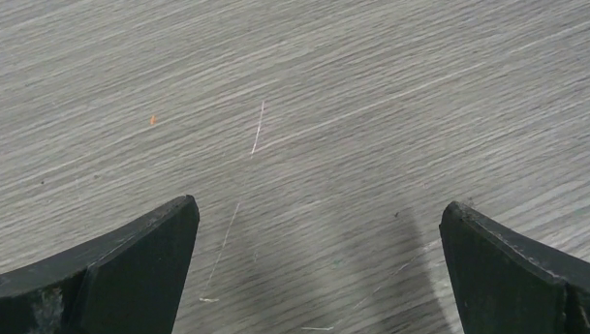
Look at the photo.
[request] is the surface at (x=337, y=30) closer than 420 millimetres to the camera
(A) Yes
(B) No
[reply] A
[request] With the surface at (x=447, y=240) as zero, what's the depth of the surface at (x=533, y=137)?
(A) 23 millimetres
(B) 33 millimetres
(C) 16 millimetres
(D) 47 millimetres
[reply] D
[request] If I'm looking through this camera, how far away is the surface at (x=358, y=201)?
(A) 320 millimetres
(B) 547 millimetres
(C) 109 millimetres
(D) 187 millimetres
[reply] D
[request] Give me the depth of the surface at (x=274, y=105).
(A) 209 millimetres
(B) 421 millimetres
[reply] A
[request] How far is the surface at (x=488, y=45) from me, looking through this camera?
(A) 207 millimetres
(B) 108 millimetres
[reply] A
